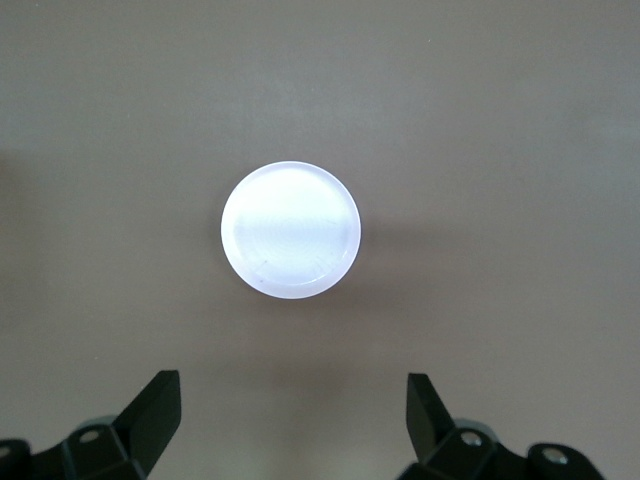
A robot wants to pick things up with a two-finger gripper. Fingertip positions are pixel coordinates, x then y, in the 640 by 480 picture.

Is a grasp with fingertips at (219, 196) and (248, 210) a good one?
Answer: Yes

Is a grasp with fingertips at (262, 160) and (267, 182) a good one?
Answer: Yes

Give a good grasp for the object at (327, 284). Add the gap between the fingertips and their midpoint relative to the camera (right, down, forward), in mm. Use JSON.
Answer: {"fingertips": [[337, 248], [361, 257]], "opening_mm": 36, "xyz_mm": [37, 15, 533]}

